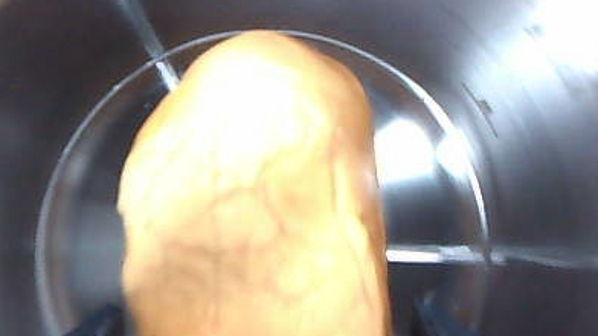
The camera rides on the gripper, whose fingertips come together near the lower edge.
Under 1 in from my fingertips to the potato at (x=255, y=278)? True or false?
True.
